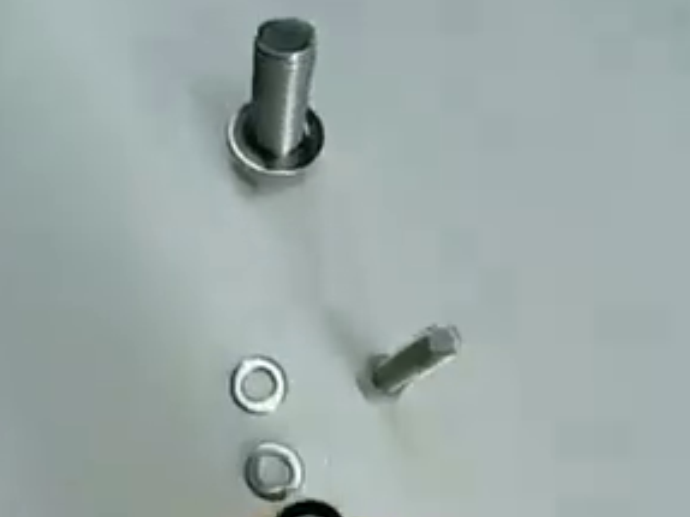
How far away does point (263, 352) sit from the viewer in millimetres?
176

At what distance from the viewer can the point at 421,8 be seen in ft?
0.859

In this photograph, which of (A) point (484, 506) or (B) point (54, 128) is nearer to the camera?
(A) point (484, 506)

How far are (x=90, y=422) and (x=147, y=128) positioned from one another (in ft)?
0.404

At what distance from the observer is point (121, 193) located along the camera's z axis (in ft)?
0.620

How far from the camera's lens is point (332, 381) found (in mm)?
177

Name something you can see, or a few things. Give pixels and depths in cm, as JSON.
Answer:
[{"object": "upright stud", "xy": [280, 97], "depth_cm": 15.8}, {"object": "table", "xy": [633, 162], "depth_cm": 25.0}]

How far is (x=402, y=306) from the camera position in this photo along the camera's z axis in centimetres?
19.2

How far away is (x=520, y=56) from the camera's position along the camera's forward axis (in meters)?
0.262

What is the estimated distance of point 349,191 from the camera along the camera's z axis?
0.207 m

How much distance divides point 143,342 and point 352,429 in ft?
0.265

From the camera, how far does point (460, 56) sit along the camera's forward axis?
9.88 inches

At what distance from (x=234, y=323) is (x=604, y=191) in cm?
19.2

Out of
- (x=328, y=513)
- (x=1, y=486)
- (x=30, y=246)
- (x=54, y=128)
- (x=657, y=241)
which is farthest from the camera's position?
(x=657, y=241)

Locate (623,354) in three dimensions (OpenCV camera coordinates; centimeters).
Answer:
(12.8, 4.0, 20.4)

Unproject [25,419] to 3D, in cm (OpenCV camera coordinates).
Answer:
(-11.4, 5.7, 15.0)

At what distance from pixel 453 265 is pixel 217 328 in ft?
0.313

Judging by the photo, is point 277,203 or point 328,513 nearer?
point 328,513
